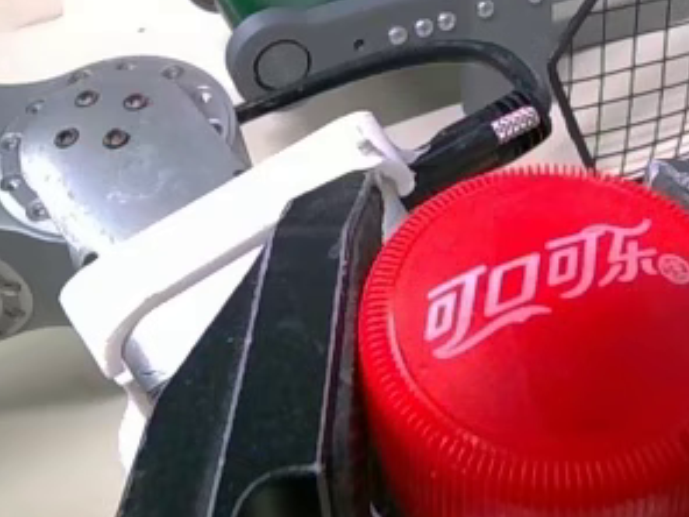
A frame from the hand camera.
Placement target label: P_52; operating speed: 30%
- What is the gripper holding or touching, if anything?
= The black gripper finger appears to be against a red bottle cap with white Chinese lettering.
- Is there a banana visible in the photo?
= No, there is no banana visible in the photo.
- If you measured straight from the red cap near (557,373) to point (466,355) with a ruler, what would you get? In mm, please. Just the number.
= 7
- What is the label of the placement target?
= P_52
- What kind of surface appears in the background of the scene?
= The background shows a plain, light-coloured surface.
